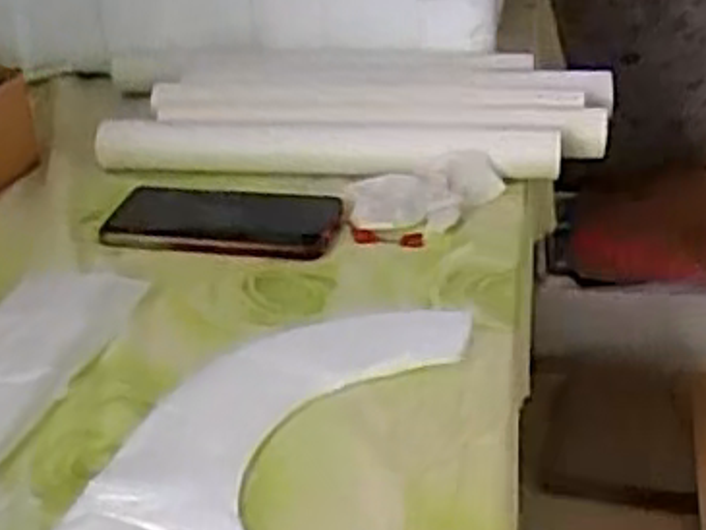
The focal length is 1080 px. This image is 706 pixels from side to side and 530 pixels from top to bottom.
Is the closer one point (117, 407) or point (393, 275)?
point (117, 407)

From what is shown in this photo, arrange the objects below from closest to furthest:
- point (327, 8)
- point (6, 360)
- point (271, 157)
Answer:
point (6, 360) → point (271, 157) → point (327, 8)

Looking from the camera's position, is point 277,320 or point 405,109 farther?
point 405,109

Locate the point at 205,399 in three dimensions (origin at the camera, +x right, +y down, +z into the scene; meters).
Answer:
(-0.080, 0.073, 0.587)

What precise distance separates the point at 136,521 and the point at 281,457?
0.265 ft

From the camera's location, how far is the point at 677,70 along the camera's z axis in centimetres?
147.5

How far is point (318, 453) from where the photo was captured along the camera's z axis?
1.835 ft

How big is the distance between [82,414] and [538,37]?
831 millimetres

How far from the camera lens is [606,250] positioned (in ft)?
4.80

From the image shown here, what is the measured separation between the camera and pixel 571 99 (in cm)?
88.4

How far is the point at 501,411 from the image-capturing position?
1.947 feet

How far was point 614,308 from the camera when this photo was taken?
1251 millimetres

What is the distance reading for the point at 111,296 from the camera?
67.0 centimetres

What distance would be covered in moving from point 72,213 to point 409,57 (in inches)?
13.35

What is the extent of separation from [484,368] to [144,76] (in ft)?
1.41

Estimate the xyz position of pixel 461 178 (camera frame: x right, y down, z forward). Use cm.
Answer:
(7.9, -6.3, 79.4)

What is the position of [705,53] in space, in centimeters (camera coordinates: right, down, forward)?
(46.6, -28.1, 145.5)

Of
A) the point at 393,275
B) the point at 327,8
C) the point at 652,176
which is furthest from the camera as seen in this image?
the point at 652,176

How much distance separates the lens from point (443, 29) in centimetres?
97.4

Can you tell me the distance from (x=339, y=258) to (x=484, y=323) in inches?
4.79

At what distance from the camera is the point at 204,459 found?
0.54 m

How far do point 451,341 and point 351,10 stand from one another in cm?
40.9

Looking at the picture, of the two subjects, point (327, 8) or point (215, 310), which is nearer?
point (215, 310)
